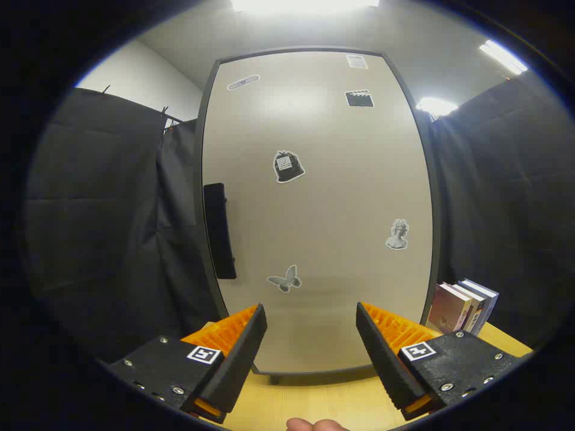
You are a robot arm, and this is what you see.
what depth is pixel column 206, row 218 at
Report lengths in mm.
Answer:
251mm
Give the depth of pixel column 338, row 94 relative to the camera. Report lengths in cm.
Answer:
24.5cm
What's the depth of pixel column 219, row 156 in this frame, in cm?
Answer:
26.2cm
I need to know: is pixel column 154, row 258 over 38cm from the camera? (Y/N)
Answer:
Y
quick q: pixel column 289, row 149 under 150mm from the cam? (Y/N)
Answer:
N
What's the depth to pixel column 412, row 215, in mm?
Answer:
246mm
